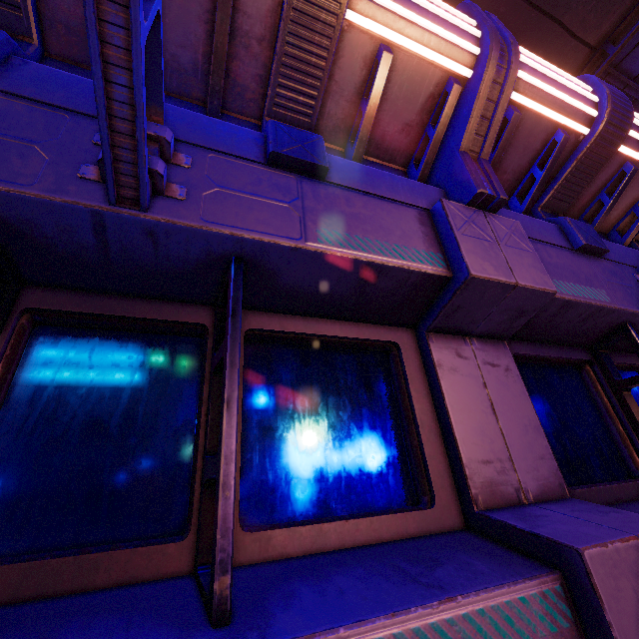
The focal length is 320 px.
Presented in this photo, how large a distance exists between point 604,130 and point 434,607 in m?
4.26

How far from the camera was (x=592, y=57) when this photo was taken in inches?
238

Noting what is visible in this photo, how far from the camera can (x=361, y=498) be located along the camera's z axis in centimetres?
200

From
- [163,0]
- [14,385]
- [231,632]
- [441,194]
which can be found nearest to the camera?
[231,632]

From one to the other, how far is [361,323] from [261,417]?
101cm

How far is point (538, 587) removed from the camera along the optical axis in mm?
1387

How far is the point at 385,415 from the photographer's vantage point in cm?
235

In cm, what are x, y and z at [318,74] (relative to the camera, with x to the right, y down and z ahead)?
(-1, -184, 239)

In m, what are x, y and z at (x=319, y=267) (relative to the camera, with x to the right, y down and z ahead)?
(0.00, -0.33, 2.01)

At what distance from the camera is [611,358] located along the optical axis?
3504mm

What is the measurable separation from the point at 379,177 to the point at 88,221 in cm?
200

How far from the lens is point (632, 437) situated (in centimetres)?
301

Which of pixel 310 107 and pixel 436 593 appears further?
pixel 310 107

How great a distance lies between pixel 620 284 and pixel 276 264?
358cm

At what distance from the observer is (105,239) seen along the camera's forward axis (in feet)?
5.36

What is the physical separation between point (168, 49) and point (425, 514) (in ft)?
11.4

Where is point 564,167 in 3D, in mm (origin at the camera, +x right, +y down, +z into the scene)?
(2618, -1626, 3412)

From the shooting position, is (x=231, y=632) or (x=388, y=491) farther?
(x=388, y=491)

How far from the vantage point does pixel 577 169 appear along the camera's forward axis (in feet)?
11.1

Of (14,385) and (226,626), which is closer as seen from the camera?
(226,626)

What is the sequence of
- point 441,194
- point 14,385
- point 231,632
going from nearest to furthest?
point 231,632
point 14,385
point 441,194

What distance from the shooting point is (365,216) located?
7.39 feet

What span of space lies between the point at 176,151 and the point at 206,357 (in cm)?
124
